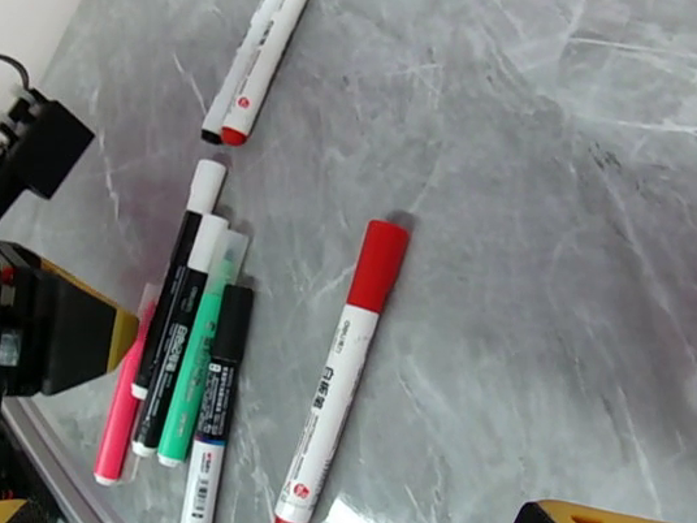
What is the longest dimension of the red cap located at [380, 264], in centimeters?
3.8

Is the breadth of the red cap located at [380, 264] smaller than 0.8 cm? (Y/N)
N.

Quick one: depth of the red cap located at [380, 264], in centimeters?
23.1

